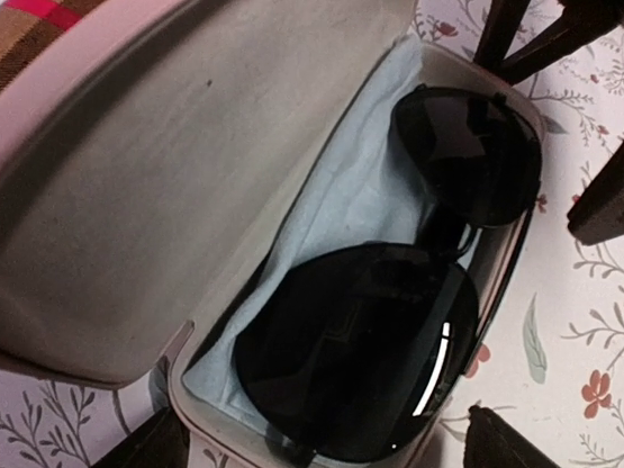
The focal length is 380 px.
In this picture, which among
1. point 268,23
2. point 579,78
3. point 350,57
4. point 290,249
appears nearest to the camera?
point 268,23

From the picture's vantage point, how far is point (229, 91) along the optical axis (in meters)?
0.077

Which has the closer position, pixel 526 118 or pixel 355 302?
pixel 355 302

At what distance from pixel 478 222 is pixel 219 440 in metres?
0.090

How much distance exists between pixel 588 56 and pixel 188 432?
285mm

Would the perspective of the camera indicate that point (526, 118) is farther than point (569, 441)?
Yes

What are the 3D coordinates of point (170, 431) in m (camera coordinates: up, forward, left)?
(-0.049, 0.083, 0.036)

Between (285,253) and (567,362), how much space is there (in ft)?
0.359

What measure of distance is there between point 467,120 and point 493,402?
3.68 inches

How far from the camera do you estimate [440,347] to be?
8.6 cm

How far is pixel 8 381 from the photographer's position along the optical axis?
9.4 centimetres

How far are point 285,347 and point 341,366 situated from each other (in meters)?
0.014

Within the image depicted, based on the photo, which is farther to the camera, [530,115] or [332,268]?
[530,115]

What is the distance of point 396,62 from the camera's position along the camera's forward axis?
0.418ft

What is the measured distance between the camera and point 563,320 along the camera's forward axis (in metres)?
0.119

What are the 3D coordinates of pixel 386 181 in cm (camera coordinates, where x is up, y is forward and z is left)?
(1.7, 12.0, -2.4)

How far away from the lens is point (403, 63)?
0.129 metres

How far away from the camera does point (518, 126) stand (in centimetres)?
11.6

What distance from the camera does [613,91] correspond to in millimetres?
174

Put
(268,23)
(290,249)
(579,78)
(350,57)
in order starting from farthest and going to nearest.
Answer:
(579,78), (350,57), (290,249), (268,23)

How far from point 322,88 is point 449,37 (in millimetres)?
97

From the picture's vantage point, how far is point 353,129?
112 mm

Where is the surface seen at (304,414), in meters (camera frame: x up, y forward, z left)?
(-0.042, 0.083, 0.002)
